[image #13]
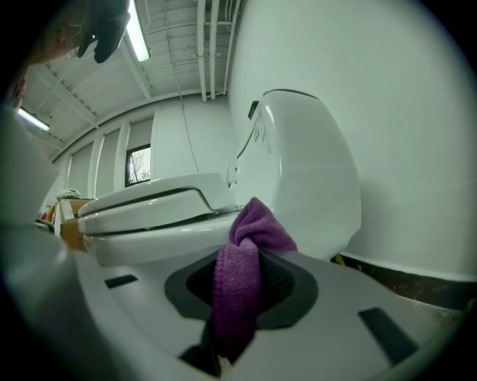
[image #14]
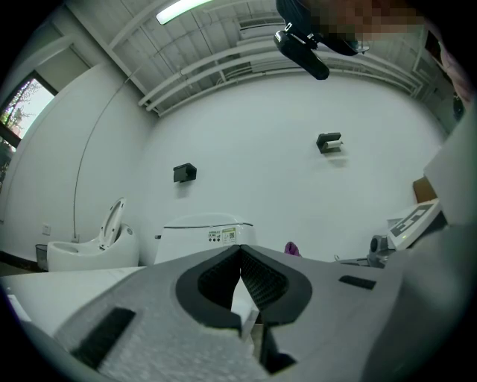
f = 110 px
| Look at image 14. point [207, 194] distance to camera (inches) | 31.7 |
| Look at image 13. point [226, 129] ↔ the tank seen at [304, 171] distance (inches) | 83.1 |
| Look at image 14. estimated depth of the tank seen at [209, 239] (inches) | 14.2 |
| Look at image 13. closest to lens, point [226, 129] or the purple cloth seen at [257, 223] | purple cloth seen at [257, 223] |
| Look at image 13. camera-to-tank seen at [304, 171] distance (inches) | 5.4 |
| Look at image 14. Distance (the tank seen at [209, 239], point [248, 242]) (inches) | 5.3 |
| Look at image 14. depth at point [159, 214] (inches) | 34.8 |
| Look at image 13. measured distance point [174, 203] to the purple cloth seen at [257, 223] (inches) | 4.2 |
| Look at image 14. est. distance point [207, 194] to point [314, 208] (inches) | 27.9 |
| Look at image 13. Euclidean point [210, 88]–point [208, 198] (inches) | 107.7 |
